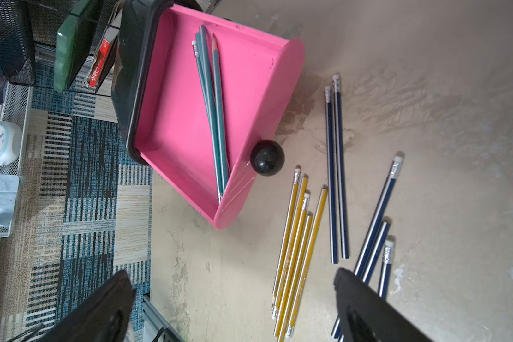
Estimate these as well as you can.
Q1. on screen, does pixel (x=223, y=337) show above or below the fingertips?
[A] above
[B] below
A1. [B]

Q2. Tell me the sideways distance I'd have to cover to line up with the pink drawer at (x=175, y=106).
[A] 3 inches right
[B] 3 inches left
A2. [B]

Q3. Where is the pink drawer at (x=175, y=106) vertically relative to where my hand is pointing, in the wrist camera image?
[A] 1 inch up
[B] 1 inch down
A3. [A]

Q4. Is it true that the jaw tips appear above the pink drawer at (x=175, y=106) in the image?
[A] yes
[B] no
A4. [B]

